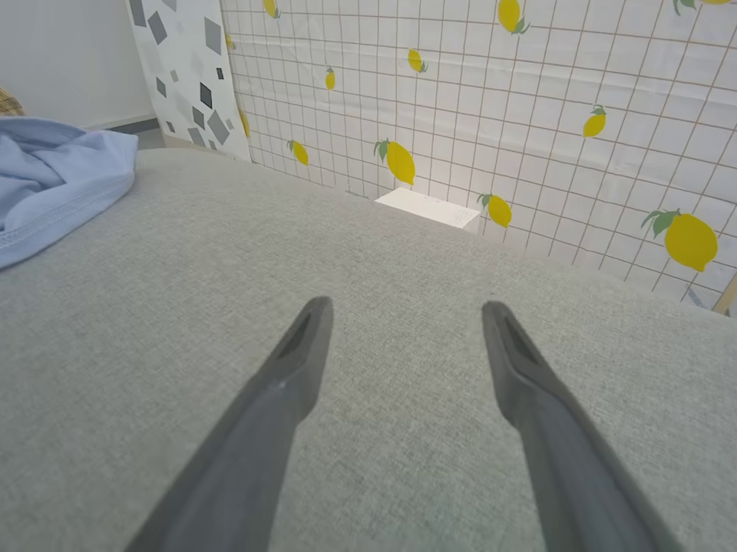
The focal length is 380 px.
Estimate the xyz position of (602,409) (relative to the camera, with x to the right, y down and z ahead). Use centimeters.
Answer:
(9.8, 5.6, 15.1)

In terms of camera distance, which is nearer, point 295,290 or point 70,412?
point 70,412

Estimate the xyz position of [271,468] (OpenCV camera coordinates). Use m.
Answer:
(-0.018, 0.036, 0.072)

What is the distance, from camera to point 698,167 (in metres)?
0.539

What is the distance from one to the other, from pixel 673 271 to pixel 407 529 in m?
0.740

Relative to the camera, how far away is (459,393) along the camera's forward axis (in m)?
0.158

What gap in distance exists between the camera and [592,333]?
193 mm

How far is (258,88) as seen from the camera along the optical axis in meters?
1.070

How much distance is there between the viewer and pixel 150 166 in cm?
41.3

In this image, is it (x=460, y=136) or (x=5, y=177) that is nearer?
(x=5, y=177)

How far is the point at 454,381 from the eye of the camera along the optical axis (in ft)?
0.536

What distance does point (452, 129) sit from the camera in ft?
2.521

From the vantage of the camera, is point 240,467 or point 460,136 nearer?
point 240,467

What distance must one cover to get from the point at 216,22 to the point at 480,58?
775 millimetres

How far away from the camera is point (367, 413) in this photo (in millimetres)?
151

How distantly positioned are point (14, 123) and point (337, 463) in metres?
0.392

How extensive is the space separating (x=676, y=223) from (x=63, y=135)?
83.4cm

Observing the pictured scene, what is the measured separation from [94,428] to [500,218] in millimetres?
777

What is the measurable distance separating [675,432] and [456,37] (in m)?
0.735

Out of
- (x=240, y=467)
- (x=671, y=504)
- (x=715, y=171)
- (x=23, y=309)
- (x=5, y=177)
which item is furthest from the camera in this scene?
(x=715, y=171)

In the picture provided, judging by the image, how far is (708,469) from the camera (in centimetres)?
12.8

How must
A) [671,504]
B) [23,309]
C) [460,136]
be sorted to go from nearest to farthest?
[671,504] < [23,309] < [460,136]

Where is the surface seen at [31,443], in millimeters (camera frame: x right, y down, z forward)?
(-127, 63, 144)
